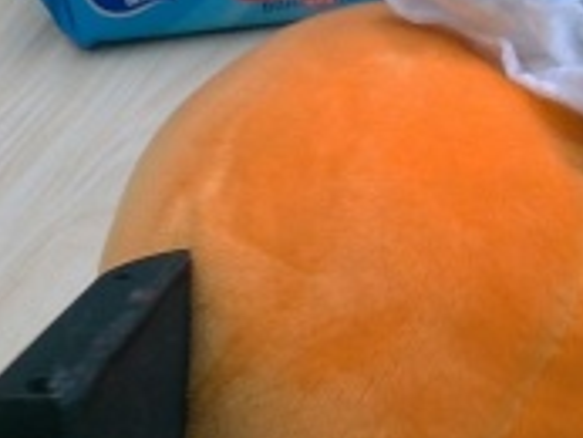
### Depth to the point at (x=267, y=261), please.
~86 millimetres

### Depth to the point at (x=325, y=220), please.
~84 millimetres

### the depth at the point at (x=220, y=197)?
~93 millimetres

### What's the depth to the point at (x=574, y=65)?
~82 millimetres

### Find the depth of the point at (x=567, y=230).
~78 millimetres

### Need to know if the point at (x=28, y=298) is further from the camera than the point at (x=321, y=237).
yes

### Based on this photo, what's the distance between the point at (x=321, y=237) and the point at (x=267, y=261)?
~7 millimetres

